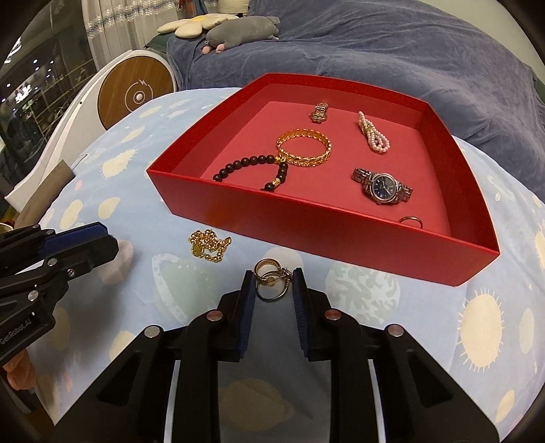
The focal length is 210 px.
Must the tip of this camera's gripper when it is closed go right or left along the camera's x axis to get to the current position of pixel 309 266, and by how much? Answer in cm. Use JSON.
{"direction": "right", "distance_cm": 2.2}

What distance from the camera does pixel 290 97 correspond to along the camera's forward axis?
10.69 inches

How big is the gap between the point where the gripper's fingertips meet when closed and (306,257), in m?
0.025

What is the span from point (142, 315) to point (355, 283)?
0.144m

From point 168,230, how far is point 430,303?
203 millimetres

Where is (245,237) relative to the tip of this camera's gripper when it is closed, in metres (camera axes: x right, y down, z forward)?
(-0.021, -0.025, 0.017)

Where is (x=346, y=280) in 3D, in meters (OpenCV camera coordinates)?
(0.046, 0.037, 0.122)

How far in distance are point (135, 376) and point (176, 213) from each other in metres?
0.132

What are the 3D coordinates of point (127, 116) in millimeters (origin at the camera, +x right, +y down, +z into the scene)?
(-353, -255, 373)

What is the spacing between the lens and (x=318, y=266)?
129 mm

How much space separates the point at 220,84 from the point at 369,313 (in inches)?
40.62

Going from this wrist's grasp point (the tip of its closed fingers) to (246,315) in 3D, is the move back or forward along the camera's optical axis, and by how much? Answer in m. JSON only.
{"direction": "back", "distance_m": 0.042}

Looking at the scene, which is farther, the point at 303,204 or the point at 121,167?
the point at 121,167

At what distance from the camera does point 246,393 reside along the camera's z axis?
0.085 m

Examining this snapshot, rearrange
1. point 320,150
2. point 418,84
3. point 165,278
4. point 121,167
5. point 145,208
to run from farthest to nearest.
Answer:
point 418,84
point 121,167
point 320,150
point 145,208
point 165,278

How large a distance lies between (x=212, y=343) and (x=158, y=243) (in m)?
0.111

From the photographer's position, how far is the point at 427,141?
0.197 m

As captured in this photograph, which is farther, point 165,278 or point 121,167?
point 121,167

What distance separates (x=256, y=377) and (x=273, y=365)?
12 mm

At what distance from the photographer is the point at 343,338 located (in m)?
0.064

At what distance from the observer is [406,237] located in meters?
0.089

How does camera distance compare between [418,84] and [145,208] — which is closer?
[145,208]

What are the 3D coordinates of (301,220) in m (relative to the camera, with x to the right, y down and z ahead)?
(0.015, -0.001, 0.109)

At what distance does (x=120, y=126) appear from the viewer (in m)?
0.338

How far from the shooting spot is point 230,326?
0.074m

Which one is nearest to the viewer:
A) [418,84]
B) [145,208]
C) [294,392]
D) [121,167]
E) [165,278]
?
[294,392]

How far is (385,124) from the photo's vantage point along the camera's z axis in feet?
0.772
